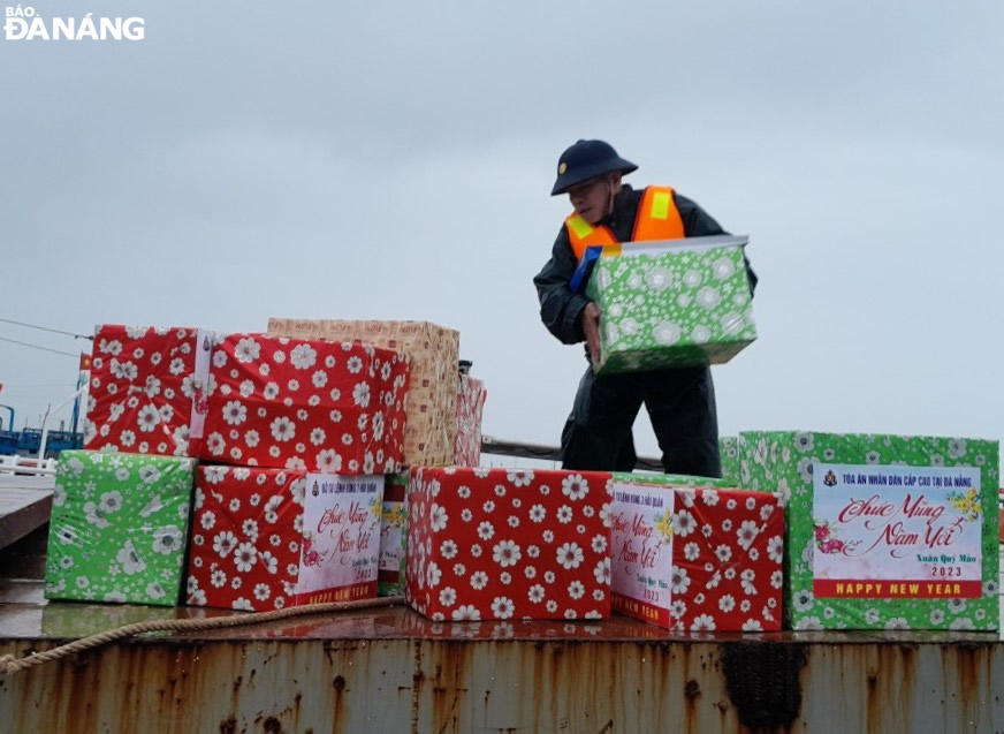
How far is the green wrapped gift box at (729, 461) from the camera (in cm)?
345.7
